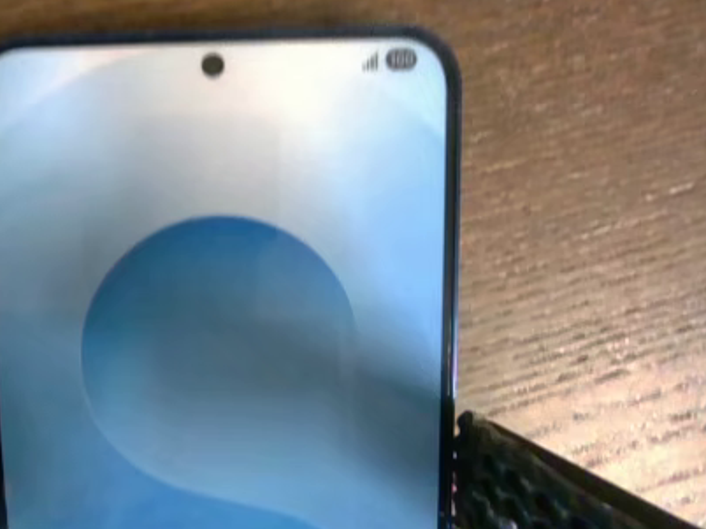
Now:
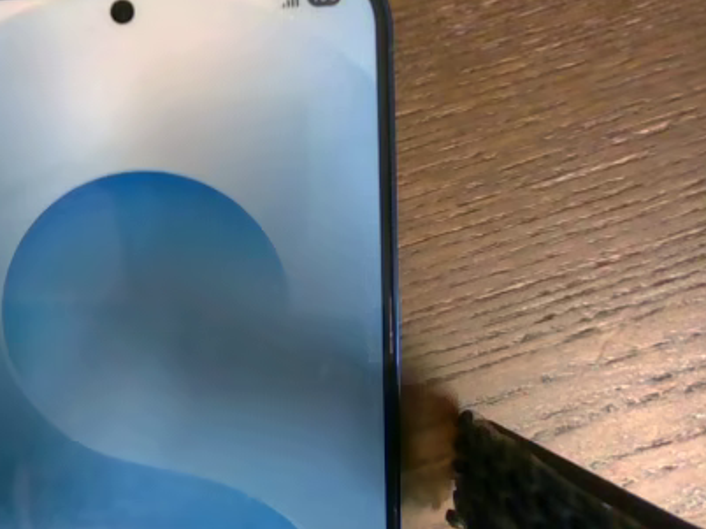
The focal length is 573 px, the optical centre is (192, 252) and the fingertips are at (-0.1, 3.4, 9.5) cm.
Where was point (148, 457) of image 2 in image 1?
[208, 483]
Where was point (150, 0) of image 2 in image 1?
[240, 56]
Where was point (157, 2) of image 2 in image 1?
[247, 58]
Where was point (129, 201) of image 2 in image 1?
[210, 244]
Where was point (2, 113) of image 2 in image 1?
[93, 156]
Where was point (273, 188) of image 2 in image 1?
[346, 234]
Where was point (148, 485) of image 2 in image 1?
[198, 508]
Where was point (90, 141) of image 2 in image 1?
[177, 187]
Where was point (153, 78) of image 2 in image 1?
[240, 129]
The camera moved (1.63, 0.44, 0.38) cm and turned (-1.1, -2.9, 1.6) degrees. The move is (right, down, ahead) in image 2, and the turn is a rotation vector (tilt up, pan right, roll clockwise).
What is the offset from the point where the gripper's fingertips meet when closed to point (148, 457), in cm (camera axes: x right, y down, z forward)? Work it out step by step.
Same point in image 1: (208, 483)
Lens distortion: small
Without the rotation = (208, 483) rotated by (1.1, 2.9, -1.6) degrees = (243, 470)
Parallax in x = 243 − 148 = 95 px
Pixels from centre = 243 − 192 = 51 px
Depth = (focal length × move right − pixels from centre × move ahead) / parallax = (573 × 1.63 − 51 × 0.38) / 95 = (933.99 − 19.38) / 95 = 914.61 / 95 = 9.6 cm
Right of the camera = (x − centre x) × depth / focal length = (148 − 192) × 9.6 / 573 = -0.7 cm
Down from the camera = (y − centre y) × depth / focal length = (457 − 252) × 9.6 / 573 = 3.4 cm
From the fingertips = (right, down, depth) − fingertips = (-0.7, 3.4, 9.6) − (-0.1, 3.4, 9.5) = (-0.6, 0.0, 0.1) cm
Between the fingers? yes
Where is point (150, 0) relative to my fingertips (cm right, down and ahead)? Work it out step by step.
Same point in image 1: (240, 56)
Lens distortion: small
Without the rotation = (240, 56) rotated by (1.1, 2.9, -1.6) degrees = (264, 41)
Parallax in x = 264 − 150 = 114 px
Pixels from centre = 264 − 192 = 72 px
Depth = (focal length × move right − pixels from centre × move ahead) / parallax = (573 × 1.63 − 72 × 0.38) / 114 = (933.99 − 27.36) / 114 = 906.63 / 114 = 8.0 cm
Right of the camera = (x − centre x) × depth / focal length = (150 − 192) × 8.0 / 573 = -0.6 cm
Down from the camera = (y − centre y) × depth / focal length = (0 − 252) × 8.0 / 573 = -3.5 cm
From the fingertips = (right, down, depth) − fingertips = (-0.6, -3.5, 8.0) − (-0.1, 3.4, 9.5) = (-0.5, -6.9, -1.5) cm
Between the fingers? no
